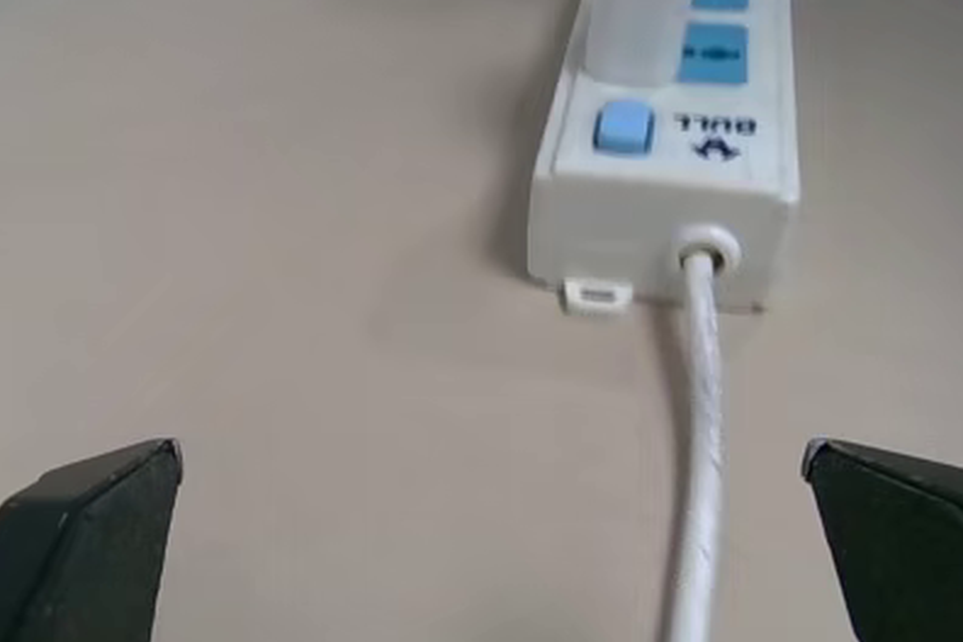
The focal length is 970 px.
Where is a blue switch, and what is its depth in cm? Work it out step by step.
Position in the image: (716, 59)
Opposite edges: (684, 53), (747, 53)
Apparent size = 747 - 684 = 63 px
Physical size ≈ 1.5 cm
Depth = focal length * physical size / apparent size = 970 * 1.5 / 63 = 23.1 cm
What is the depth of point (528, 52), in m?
0.309
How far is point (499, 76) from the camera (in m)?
0.298
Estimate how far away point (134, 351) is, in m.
0.216
